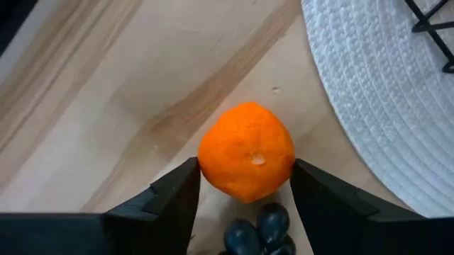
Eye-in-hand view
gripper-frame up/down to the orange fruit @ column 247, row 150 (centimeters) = up: 1.4
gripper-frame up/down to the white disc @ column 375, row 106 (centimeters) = up: 2.7
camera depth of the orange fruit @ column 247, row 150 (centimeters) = 9.6
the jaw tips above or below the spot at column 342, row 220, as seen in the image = above
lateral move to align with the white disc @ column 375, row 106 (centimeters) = right: 6.3
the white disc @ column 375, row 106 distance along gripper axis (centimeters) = 1.5
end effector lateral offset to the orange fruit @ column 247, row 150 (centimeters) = left: 0.2
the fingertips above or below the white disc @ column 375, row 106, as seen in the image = below
